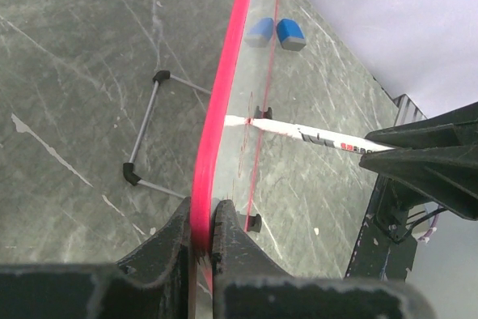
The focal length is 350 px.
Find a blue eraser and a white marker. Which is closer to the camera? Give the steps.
Blue eraser: at (289, 32), depth ≈ 59.4 cm
White marker: at (353, 144), depth ≈ 22.6 cm
Compare the depths: 22.6 < 59.4
Closer: white marker
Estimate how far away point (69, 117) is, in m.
0.354
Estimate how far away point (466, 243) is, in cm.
72.2
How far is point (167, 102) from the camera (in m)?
0.427
